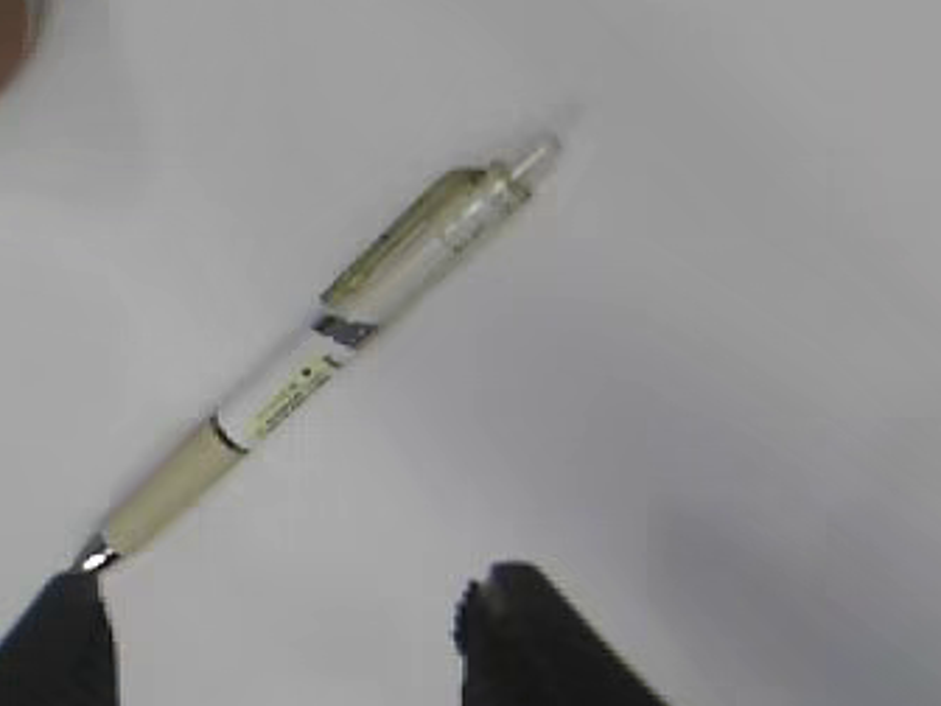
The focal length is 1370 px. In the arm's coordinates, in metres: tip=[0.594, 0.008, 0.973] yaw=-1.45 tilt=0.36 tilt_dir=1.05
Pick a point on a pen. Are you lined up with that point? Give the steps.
Pen: at (466, 205)
Spot straight below the gripper: (509, 267)
Error right in the picture ≈ -0.008 m
Error up in the picture ≈ 0.014 m
Picture right, in the arm's axes = (cos(yaw), sin(yaw)) = (cos(-1.45), sin(-1.45)) = (0.121, -0.993)
Picture up, in the arm's axes = (-sin(yaw), cos(yaw)) = (0.993, 0.121)
Move = error right * picture right + error up * picture up = -0.008 * (0.121, -0.993) + 0.014 * (0.993, 0.121) = (0.013, 0.010) m
Target = tip + move = (0.594, 0.008) + (0.013, 0.010) = (0.607, 0.018) m
Length of the move = sqrt(0.013^2 + 0.010^2) = 0.016 m
Lined up (within 0.02 m)? 0.016 < 0.02, so yes
